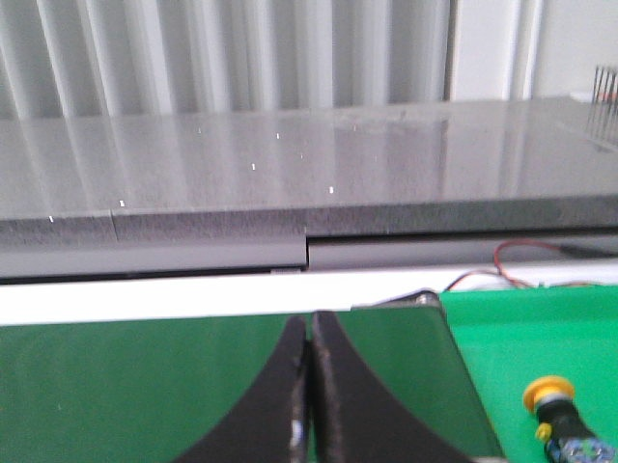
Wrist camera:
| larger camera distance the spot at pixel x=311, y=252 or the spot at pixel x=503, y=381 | the spot at pixel x=311, y=252 |
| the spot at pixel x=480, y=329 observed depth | 465 millimeters |
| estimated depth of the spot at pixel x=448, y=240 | 564 millimeters |
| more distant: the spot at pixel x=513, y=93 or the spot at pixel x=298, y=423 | the spot at pixel x=513, y=93 |
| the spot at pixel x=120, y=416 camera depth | 314 millimeters |
